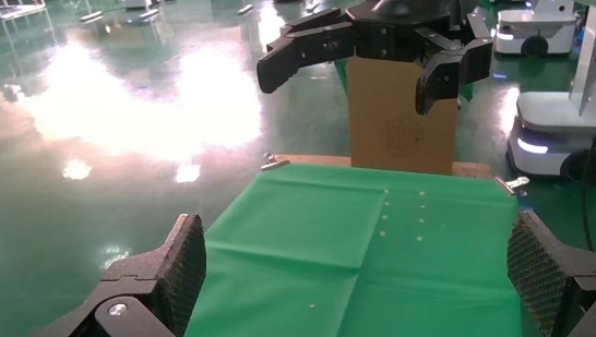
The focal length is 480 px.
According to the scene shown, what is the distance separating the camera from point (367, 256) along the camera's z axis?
0.887m

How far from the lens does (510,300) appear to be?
776 millimetres

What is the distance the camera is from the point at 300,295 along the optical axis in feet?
2.615

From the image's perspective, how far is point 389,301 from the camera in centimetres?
78.6

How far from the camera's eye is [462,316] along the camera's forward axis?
0.751 meters

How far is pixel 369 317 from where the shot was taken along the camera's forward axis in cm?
75.3

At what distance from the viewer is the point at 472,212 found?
1014 mm

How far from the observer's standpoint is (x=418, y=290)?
2.647 feet
